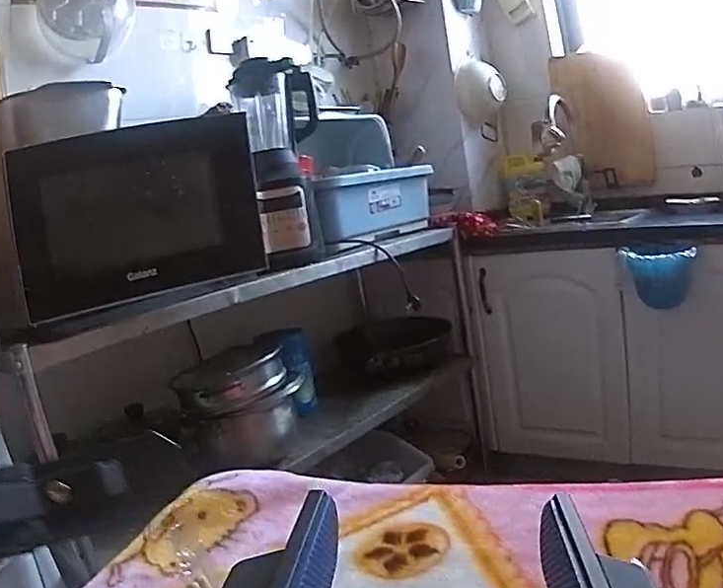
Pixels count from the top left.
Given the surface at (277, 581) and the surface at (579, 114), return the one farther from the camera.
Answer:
the surface at (579, 114)
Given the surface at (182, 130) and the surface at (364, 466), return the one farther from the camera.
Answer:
the surface at (364, 466)
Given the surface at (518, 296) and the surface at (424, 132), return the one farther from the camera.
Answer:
the surface at (424, 132)
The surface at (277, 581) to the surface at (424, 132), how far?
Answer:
about 1.93 m
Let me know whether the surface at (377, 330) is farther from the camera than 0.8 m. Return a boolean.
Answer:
true
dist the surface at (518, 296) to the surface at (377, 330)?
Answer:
about 0.41 m
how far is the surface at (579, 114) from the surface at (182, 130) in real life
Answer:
about 1.41 m
